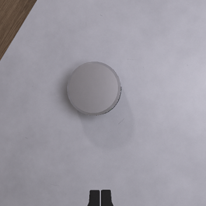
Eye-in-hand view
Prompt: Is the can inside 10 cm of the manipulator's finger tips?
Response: No.

